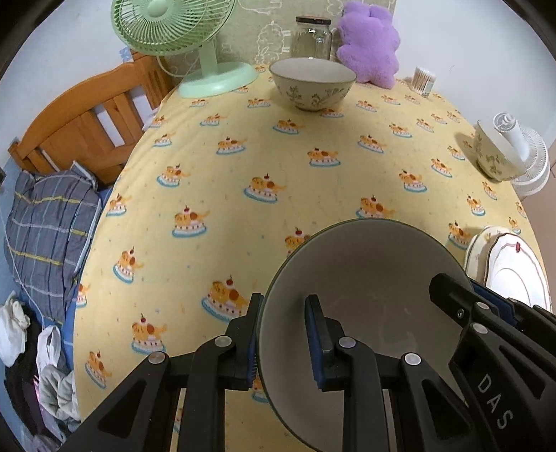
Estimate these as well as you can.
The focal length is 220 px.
Let me check the distance from the grey bowl at (367, 286) to the tabletop at (317, 179). I need it in centimetres.

13.5

So how far is pixel (360, 111) from pixel (278, 239) in centimetres?

27.0

Is the grey bowl at (367, 286) nearer to the camera than the tabletop at (317, 179), or the other way round?

grey bowl

Order pixel (358, 254) and pixel (247, 280) by distance to the camera: which is closest?

pixel (358, 254)

